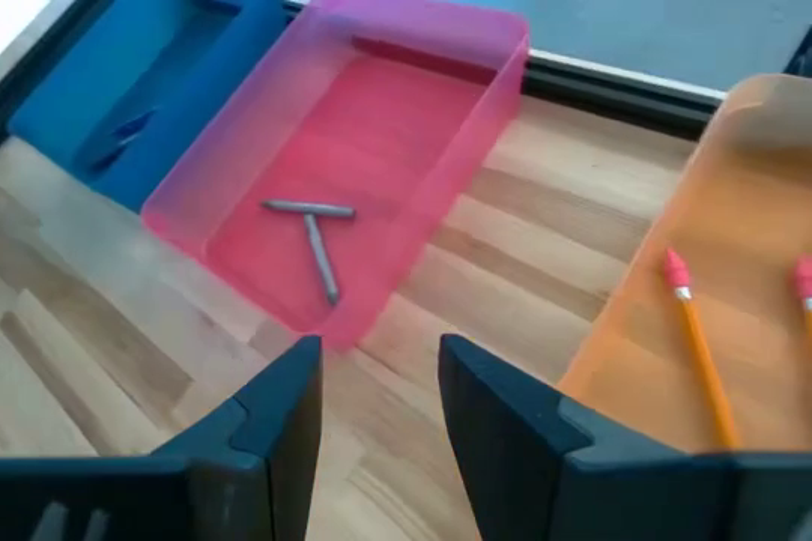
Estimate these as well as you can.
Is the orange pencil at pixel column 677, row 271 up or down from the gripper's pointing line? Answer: down
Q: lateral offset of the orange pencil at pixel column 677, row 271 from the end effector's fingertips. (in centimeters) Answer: right 18.2 cm
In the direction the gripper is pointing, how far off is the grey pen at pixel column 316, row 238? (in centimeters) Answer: approx. 26.0 cm
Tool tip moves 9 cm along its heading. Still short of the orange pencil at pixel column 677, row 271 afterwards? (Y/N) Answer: Y
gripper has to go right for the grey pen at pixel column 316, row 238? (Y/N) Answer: N
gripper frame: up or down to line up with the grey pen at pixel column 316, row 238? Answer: down
